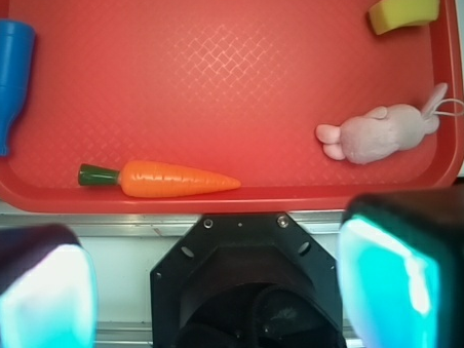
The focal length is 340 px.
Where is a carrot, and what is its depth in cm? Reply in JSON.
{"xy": [163, 178], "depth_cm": 26.4}
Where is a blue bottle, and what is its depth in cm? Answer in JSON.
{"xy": [6, 78], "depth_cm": 25.8}
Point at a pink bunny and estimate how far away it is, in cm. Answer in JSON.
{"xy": [380, 133], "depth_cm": 25.2}
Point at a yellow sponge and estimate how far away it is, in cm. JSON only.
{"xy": [406, 6], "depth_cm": 26.8}
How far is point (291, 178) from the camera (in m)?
0.29
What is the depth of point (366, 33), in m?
0.29
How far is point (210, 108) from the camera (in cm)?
28.6
